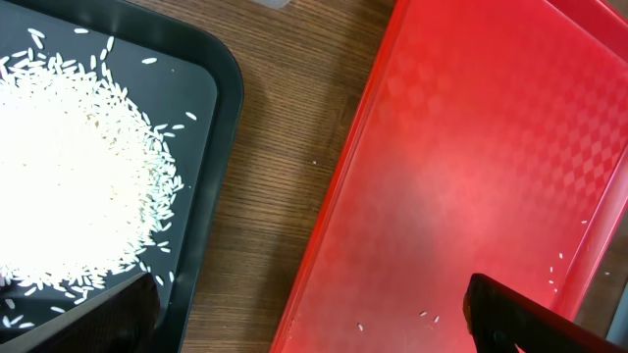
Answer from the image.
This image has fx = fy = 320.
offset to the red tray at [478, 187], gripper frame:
13 cm to the right, 5 cm down, 15 cm forward
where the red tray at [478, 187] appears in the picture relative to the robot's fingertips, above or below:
above
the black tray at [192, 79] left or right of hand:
left
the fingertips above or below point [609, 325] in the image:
above
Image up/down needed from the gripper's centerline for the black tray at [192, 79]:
up
